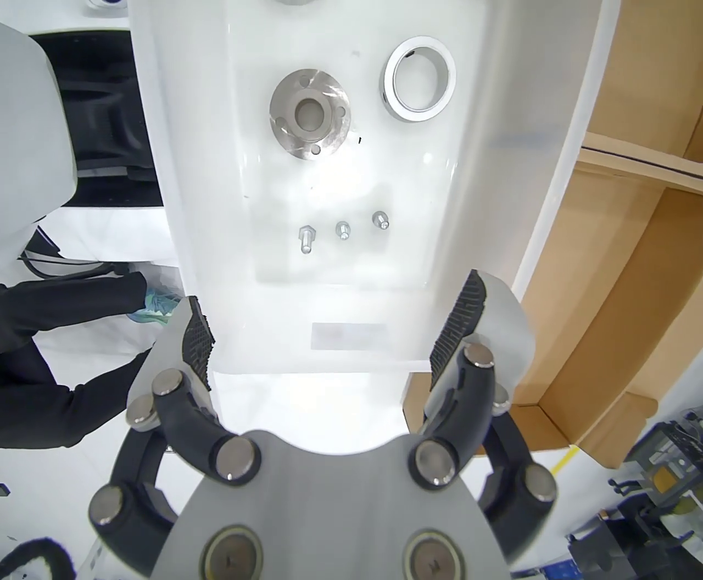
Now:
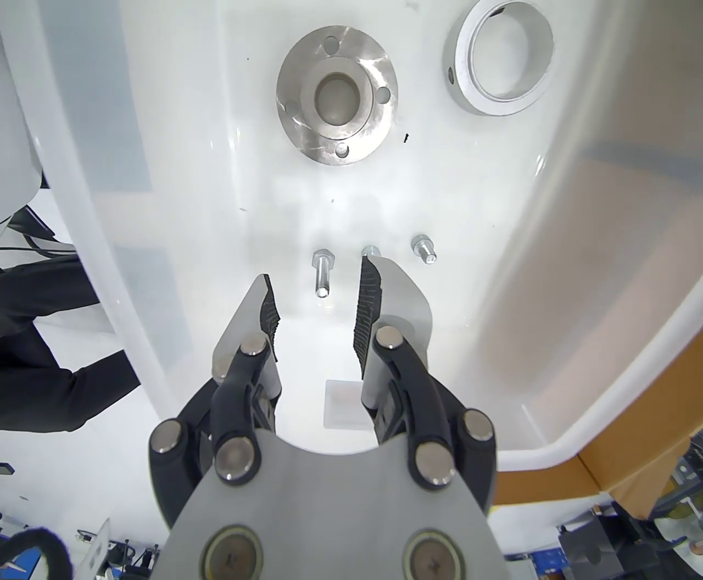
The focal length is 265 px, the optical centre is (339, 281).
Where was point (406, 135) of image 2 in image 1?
[359, 138]
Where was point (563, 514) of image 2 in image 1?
[571, 523]
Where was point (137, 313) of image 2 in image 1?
[190, 236]
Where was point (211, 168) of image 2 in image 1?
[223, 166]
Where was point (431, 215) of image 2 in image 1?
[385, 195]
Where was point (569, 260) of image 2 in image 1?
[481, 216]
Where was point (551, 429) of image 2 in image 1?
hidden
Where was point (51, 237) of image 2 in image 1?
[56, 253]
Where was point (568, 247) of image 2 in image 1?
[480, 208]
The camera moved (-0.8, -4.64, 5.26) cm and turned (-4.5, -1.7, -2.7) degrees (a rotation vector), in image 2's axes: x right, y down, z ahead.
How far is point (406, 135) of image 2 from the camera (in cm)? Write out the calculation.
In image 1: (359, 138)
Lens distortion: small
With the camera's turn undone = (359, 138) rotated by (4.5, 1.7, 2.7) degrees = (376, 111)
Shift in x = 376 - 406 = -30 px
Pixels from centre = 376 - 339 = 37 px
Depth = (focal length * move right - pixels from centre * move ahead) / shift = (265 * (-0.8) - 37 * 5.26) / (-30) = (-212 - 194.62) / (-30) = -406.62 / (-30) = 13.6 cm
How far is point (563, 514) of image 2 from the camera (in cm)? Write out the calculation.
In image 1: (571, 523)
Lens distortion: too large to triangulate
Depth ≈ 274.3 cm
